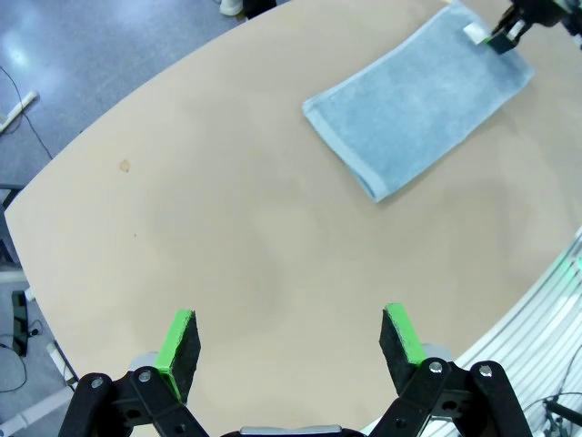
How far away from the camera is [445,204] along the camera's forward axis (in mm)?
426

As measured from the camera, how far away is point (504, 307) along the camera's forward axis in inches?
16.29

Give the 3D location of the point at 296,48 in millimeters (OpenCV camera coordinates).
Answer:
(11, -263, 447)

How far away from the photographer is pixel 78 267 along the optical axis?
416 millimetres

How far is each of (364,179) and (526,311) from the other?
474 mm

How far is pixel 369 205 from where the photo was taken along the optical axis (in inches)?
16.76

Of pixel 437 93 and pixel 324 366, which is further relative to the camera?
pixel 437 93

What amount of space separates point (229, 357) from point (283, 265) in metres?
0.142

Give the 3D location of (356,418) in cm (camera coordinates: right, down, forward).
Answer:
(9.4, 26.9, 39.9)

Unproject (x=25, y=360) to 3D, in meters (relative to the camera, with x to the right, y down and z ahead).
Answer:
(-1.409, 0.724, 1.248)

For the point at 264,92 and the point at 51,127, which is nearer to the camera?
the point at 264,92

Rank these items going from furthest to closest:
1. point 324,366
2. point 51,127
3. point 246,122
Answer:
point 51,127, point 246,122, point 324,366

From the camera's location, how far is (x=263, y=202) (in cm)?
42.6

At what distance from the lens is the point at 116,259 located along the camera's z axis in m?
0.418

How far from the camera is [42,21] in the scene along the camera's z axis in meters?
1.413

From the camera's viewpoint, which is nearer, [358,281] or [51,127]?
[358,281]

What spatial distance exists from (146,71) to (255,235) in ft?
4.513

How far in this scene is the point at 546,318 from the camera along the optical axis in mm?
543

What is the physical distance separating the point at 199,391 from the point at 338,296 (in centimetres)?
23.2

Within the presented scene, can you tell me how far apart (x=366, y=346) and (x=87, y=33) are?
2025mm

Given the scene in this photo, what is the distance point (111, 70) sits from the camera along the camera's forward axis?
137.8cm

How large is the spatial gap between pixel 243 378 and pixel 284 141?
12.64 inches

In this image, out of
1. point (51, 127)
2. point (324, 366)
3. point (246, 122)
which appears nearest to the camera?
point (324, 366)
